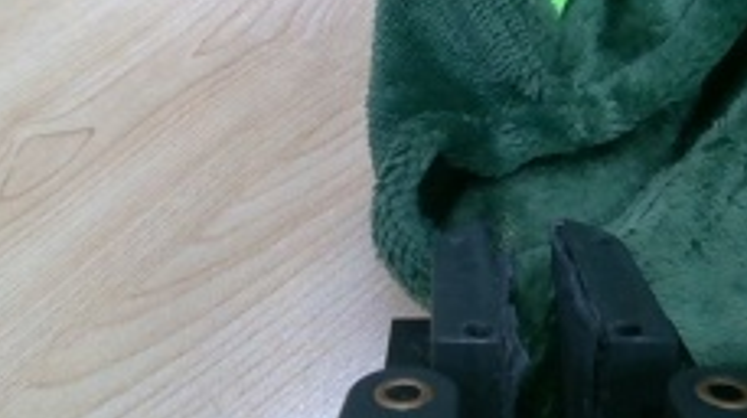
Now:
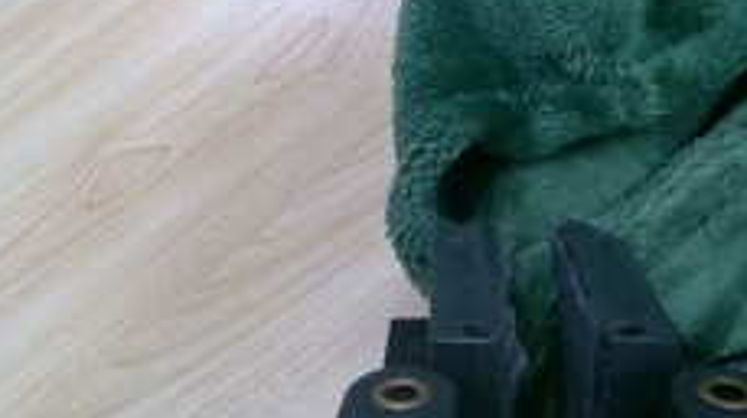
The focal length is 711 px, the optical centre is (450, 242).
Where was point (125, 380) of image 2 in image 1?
[47, 404]
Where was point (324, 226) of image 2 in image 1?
[278, 222]
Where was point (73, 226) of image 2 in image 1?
out of view
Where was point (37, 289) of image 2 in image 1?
out of view
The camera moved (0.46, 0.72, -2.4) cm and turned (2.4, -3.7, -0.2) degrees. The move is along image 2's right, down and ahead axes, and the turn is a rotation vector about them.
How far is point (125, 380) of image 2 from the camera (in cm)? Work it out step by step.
In image 1: (47, 404)
Lens distortion: small
With the camera's turn undone = (47, 404) rotated by (-2.4, 3.7, 0.2) degrees = (101, 428)
Shift in y = 428 − 380 = 48 px
Pixels from centre = 428 − 242 = 186 px
Depth = (focal length × move down − pixels from centre × move ahead) ÷ shift = (711 × 0.72 − 186 × (-2.4)) ÷ 48 = (511.92 − (-446.4)) ÷ 48 = 958.32 ÷ 48 = 20.0 cm
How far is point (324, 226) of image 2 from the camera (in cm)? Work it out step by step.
In image 1: (278, 222)
Lens distortion: small
With the camera's turn undone = (278, 222) rotated by (-2.4, 3.7, 0.2) degrees = (326, 251)
Shift in y = 251 − 226 = 25 px
Pixels from centre = 251 − 242 = 9 px
Depth = (focal length × move down − pixels from centre × move ahead) ÷ shift = (711 × 0.72 − 9 × (-2.4)) ÷ 25 = (511.92 − (-21.6)) ÷ 25 = 533.52 ÷ 25 = 21.3 cm
